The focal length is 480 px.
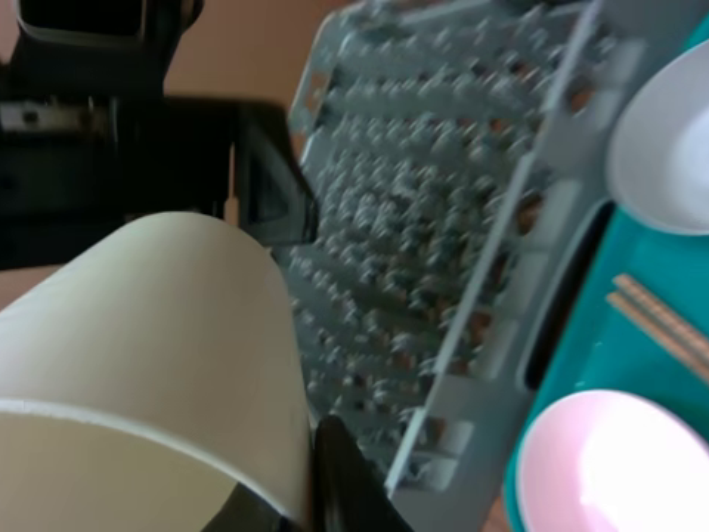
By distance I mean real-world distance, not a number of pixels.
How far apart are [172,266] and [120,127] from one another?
11.2cm

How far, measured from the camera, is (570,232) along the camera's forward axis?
349 mm

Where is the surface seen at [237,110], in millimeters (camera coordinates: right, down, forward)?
(-48, -63, 190)

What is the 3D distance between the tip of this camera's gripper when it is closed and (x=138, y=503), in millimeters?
41

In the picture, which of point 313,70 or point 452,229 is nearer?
point 452,229

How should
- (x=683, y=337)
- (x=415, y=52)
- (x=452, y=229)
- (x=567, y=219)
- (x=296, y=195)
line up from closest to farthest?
(x=296, y=195) < (x=683, y=337) < (x=567, y=219) < (x=452, y=229) < (x=415, y=52)

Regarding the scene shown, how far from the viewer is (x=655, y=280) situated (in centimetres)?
33.5

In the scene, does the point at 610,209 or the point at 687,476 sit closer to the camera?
the point at 687,476

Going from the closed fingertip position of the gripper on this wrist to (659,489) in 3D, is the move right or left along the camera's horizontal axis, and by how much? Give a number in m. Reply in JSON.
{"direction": "right", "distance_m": 0.184}

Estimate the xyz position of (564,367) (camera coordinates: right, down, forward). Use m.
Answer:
(0.151, 0.073, 0.363)

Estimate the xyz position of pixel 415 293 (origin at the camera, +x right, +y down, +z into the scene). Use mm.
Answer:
(63, 29, 513)

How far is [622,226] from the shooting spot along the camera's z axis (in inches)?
13.85

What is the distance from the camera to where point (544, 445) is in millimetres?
331

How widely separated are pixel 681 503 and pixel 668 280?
13.2cm

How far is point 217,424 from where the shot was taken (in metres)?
0.059

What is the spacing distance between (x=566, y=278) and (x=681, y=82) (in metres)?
0.141

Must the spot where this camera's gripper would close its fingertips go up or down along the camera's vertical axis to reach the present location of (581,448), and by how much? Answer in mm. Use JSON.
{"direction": "down", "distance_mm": 87}

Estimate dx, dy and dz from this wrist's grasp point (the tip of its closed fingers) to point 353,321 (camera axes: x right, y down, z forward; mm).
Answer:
(7, 33, 490)

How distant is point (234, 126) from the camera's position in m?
0.193

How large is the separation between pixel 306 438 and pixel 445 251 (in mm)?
425

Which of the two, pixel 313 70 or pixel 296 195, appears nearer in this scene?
pixel 296 195

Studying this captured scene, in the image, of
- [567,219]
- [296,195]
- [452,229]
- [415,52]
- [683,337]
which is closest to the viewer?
[296,195]

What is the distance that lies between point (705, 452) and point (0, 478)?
300mm

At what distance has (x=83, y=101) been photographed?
6.67 inches

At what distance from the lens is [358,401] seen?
1.764 feet

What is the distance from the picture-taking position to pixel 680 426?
266 mm

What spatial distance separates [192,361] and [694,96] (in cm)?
37.2
